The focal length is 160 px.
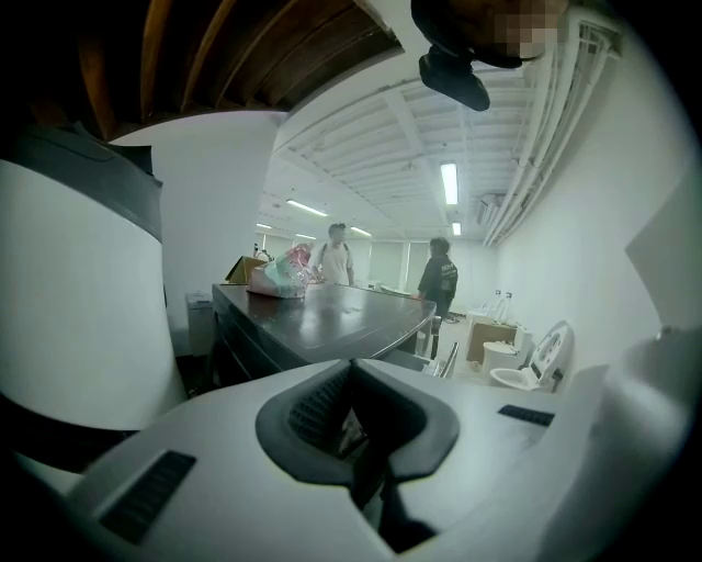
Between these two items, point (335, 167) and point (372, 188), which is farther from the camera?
point (372, 188)

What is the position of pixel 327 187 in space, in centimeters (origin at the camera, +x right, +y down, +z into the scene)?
(-46.9, -196.5, 332.3)

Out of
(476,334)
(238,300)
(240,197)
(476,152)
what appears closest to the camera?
(238,300)

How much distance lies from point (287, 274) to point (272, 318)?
0.189 metres

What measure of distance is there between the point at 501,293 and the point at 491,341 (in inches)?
92.78

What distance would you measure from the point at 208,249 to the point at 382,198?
11.706 feet

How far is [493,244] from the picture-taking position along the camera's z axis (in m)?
4.099

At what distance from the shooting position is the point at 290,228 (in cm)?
471.4

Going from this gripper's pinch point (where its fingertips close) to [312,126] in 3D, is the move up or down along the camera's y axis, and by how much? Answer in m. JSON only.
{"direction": "up", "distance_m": 1.675}

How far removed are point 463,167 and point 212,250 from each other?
10.651 feet

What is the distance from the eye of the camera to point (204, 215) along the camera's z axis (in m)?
1.054

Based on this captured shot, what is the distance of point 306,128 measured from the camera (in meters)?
1.429

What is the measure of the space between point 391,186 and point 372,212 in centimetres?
136.8

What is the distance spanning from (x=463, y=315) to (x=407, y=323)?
5.798 metres

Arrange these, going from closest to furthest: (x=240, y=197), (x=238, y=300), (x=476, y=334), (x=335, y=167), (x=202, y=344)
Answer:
(x=238, y=300) < (x=202, y=344) < (x=240, y=197) < (x=476, y=334) < (x=335, y=167)

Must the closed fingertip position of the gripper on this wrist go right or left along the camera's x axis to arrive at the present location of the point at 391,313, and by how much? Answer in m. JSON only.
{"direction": "right", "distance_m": 0.094}

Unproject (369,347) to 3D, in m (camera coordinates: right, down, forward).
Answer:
(0.025, 0.087, 0.197)

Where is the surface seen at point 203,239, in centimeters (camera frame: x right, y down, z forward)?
(-119.5, -31.1, 108.8)

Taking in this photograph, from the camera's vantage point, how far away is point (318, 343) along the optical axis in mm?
195

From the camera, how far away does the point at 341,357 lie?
16.6cm

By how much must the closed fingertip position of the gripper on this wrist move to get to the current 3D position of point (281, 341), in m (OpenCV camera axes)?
(-0.089, 0.024, 0.073)

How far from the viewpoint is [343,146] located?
2.012 meters

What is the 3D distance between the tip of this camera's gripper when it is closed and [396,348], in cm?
14.0

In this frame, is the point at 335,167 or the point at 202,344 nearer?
the point at 202,344

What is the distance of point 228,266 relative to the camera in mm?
1313

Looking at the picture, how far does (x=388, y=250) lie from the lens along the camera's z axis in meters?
5.049
